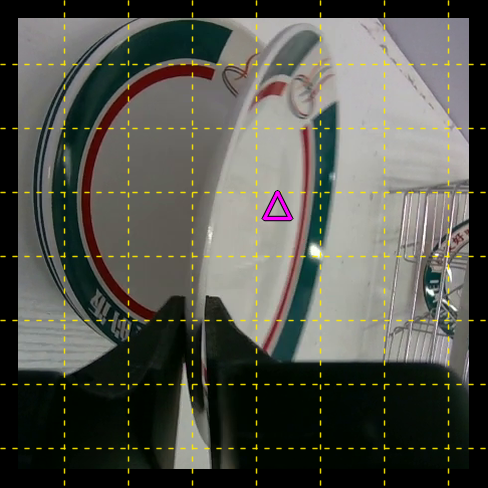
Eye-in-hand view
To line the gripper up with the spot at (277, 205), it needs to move five centimetres to the right.
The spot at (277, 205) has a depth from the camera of twenty-three centimetres.
